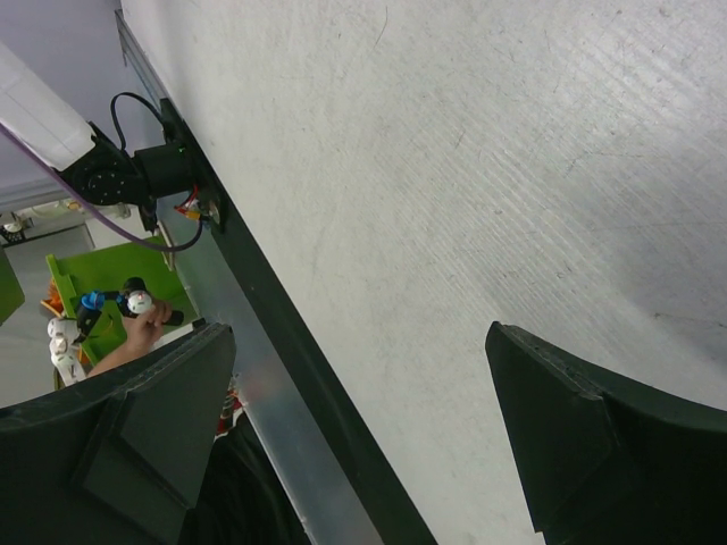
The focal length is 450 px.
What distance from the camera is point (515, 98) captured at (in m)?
0.165

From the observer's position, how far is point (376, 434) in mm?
387

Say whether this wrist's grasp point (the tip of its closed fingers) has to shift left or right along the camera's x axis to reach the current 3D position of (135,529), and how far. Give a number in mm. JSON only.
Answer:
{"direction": "left", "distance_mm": 42}

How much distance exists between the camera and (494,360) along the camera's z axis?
0.472ft

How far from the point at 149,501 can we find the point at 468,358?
0.182 m

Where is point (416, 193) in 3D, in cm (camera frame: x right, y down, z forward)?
(2.9, -4.0, 23.2)

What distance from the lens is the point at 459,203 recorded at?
209 millimetres

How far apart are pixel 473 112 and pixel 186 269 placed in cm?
86.6

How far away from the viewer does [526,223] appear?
0.592ft

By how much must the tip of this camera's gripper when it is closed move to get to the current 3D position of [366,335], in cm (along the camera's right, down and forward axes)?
(0.7, 3.0, 18.9)

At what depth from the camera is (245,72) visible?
1.164ft

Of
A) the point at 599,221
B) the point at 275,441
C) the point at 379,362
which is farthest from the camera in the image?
the point at 275,441

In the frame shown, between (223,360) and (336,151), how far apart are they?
0.178 metres

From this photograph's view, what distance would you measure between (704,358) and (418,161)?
0.463 feet

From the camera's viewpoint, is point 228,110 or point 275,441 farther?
point 275,441

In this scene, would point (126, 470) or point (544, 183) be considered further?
point (544, 183)

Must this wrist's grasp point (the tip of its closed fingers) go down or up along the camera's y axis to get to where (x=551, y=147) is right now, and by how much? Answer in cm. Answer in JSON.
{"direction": "up", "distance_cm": 6.3}

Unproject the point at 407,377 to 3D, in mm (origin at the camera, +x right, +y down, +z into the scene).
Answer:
(32, 73, 307)

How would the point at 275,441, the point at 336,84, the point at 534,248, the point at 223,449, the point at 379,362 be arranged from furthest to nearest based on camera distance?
the point at 223,449 → the point at 275,441 → the point at 379,362 → the point at 336,84 → the point at 534,248

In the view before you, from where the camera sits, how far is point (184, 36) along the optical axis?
0.451 metres

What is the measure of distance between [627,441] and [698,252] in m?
0.089

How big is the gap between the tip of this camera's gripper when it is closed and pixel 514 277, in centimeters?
8.6

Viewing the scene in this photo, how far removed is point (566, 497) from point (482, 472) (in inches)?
7.57

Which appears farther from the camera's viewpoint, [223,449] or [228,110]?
[223,449]

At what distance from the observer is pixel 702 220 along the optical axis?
0.421 ft

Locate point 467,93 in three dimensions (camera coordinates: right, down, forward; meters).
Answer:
(0.044, -0.073, 0.183)

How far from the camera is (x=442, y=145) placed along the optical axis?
205 mm
